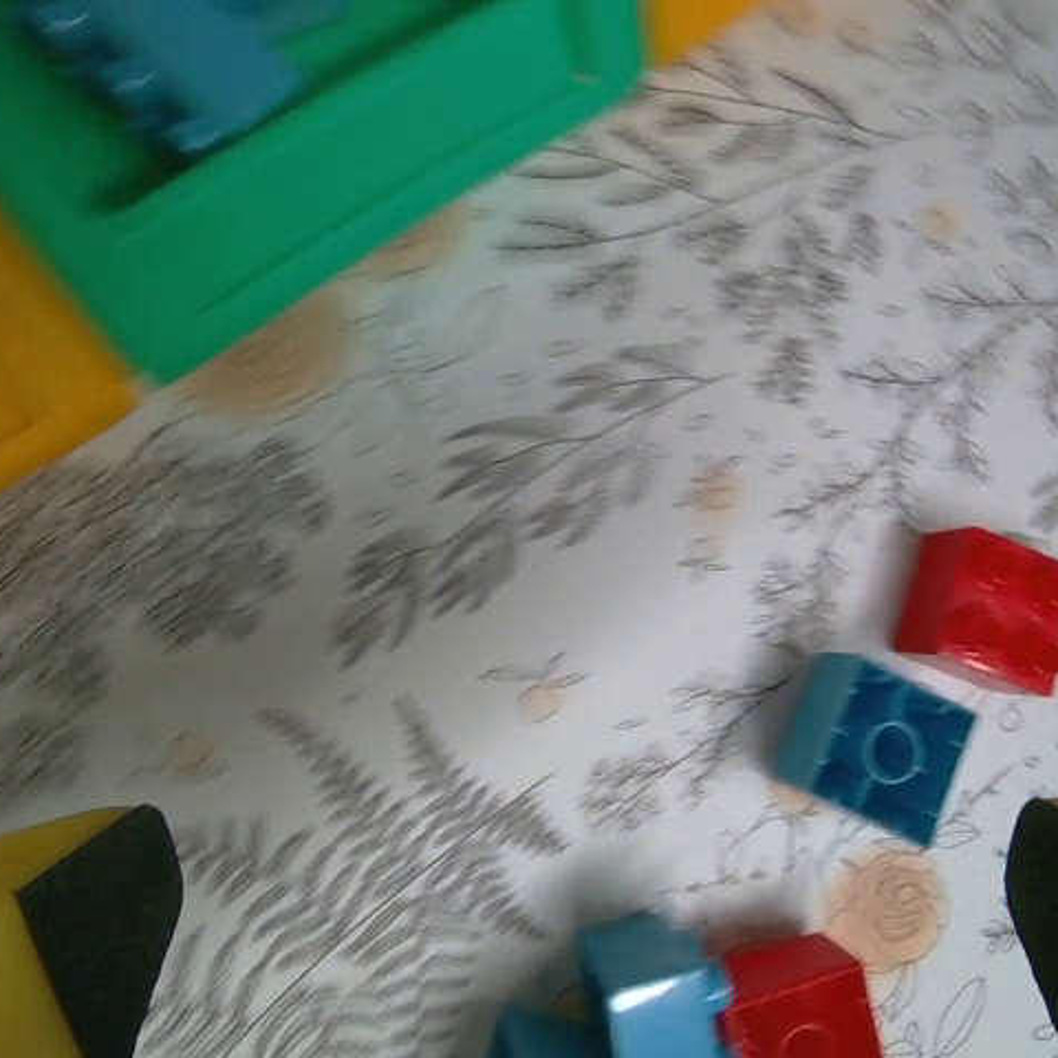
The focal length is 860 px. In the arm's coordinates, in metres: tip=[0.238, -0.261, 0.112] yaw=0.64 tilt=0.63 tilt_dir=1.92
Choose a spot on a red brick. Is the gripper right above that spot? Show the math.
Red brick: at (799, 999)
Going straight down, the gripper lands at: (497, 752)
Offset right in the image ≈ 0.059 m
Offset up in the image ≈ -0.049 m
Image right, in the arm's axes = (cos(yaw), sin(yaw)) = (cos(0.64), sin(0.64)) = (0.802, 0.597)
Image up, in the arm's axes = (-sin(yaw), cos(yaw)) = (-0.597, 0.802)
Move = offset right × image right + offset up × image up = 0.059 × (0.802, 0.597) + (-0.049) × (-0.597, 0.802) = (0.077, -0.004) m
New position = tip + move = (0.238, -0.261) + (0.077, -0.004) = (0.315, -0.265) m
Length of the move = √(0.077² + (-0.004)²) = 0.077 m
Lined up (within 0.02 m)? 0.077 ≥ 0.02, so no
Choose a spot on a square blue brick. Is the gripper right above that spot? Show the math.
Square blue brick: at (876, 748)
Going straight down, the gripper lands at: (497, 752)
Offset right in the image ≈ 0.080 m
Offset up in the image ≈ 0.000 m
Image right, in the arm's axes = (cos(yaw), sin(yaw)) = (cos(0.64), sin(0.64)) = (0.802, 0.597)
Image up, in the arm's axes = (-sin(yaw), cos(yaw)) = (-0.597, 0.802)
Move = offset right × image right + offset up × image up = 0.080 × (0.802, 0.597) + 0.000 × (-0.597, 0.802) = (0.064, 0.048) m
New position = tip + move = (0.238, -0.261) + (0.064, 0.048) = (0.302, -0.213) m
Length of the move = √(0.064² + 0.048²) = 0.080 m
Lined up (within 0.02 m)? 0.080 ≥ 0.02, so no
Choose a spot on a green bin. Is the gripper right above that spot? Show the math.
Green bin: at (371, 210)
Going straight down, the gripper lands at: (497, 752)
Offset right in the image ≈ -0.028 m
Offset up in the image ≈ 0.105 m
Image right, in the arm's axes = (cos(yaw), sin(yaw)) = (cos(0.64), sin(0.64)) = (0.802, 0.597)
Image up, in the arm's axes = (-sin(yaw), cos(yaw)) = (-0.597, 0.802)
Move = offset right × image right + offset up × image up = -0.028 × (0.802, 0.597) + 0.105 × (-0.597, 0.802) = (-0.085, 0.067) m
New position = tip + move = (0.238, -0.261) + (-0.085, 0.067) = (0.153, -0.194) m
Length of the move = √((-0.085)² + 0.067²) = 0.108 m
Lined up (within 0.02 m)? 0.108 ≥ 0.02, so no
